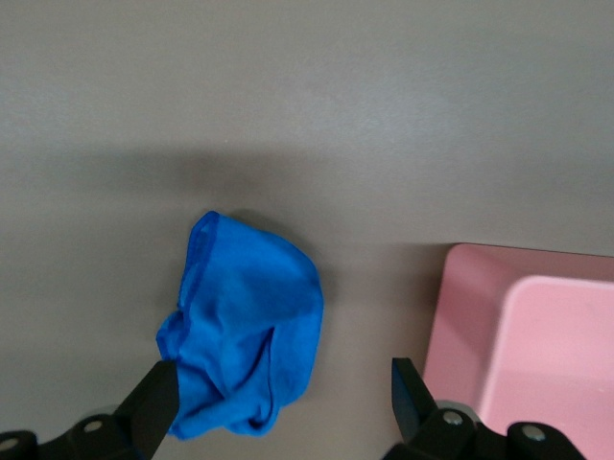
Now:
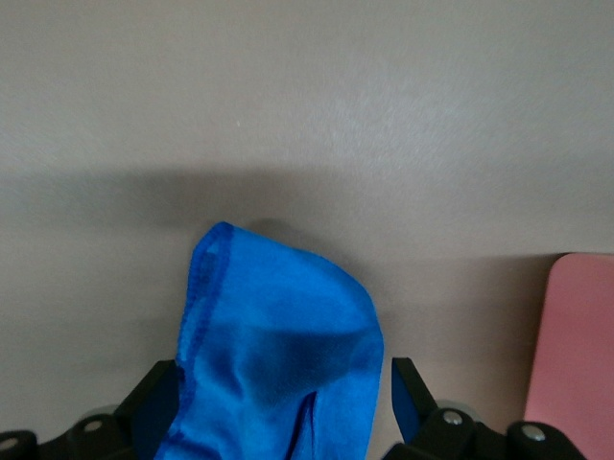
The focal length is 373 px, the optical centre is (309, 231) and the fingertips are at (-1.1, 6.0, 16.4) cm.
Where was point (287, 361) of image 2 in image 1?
[252, 308]
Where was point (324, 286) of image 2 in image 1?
[280, 257]
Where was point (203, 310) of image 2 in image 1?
[197, 271]
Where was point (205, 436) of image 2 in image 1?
[196, 358]
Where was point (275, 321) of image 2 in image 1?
[246, 281]
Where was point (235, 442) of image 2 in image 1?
[216, 362]
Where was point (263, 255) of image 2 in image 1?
[239, 235]
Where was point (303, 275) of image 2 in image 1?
[266, 250]
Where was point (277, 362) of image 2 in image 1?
[246, 308]
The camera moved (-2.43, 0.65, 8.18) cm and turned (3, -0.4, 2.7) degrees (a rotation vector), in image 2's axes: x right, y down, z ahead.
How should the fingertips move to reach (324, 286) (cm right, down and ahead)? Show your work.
Same point in image 1: (280, 257)
Lens distortion: small
With the camera's turn undone = (280, 257) rotated by (-3, 0.4, -2.7) degrees = (284, 278)
Disparity in x = 284 - 324 = -40 px
Pixels from centre = 284 - 309 = -25 px
Depth = (focal length · move right - pixels from centre · move ahead) / disparity = (373 · (-2.43) - (-25) · 8.18) / (-40) = (-906.39 - (-204.5)) / (-40) = -701.89 / (-40) = 17.5 cm
Right of the camera = (x - centre x) · depth / focal length = (324 - 309) · 17.5 / 373 = 0.7 cm
Down from the camera = (y - centre y) · depth / focal length = (286 - 231) · 17.5 / 373 = 2.6 cm
Offset = (right, down, depth) - fingertips = (0.7, 2.6, 17.5) - (-1.1, 6.0, 16.4) = (1.8, -3.4, 1.1) cm
Between the fingers? no
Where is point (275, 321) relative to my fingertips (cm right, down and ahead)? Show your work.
Same point in image 1: (246, 281)
Lens distortion: small
With the camera's turn undone = (246, 281) rotated by (-3, 0.4, -2.7) degrees = (251, 304)
Disparity in x = 251 - 275 = -24 px
Pixels from centre = 251 - 309 = -58 px
Depth = (focal length · move right - pixels from centre · move ahead) / disparity = (373 · (-2.43) - (-58) · 8.18) / (-24) = (-906.39 - (-474.44)) / (-24) = -431.95 / (-24) = 18.0 cm
Right of the camera = (x - centre x) · depth / focal length = (275 - 309) · 18.0 / 373 = -1.6 cm
Down from the camera = (y - centre y) · depth / focal length = (321 - 231) · 18.0 / 373 = 4.3 cm
Offset = (right, down, depth) - fingertips = (-1.6, 4.3, 18.0) - (-1.1, 6.0, 16.4) = (-0.5, -1.7, 1.6) cm
Between the fingers? no
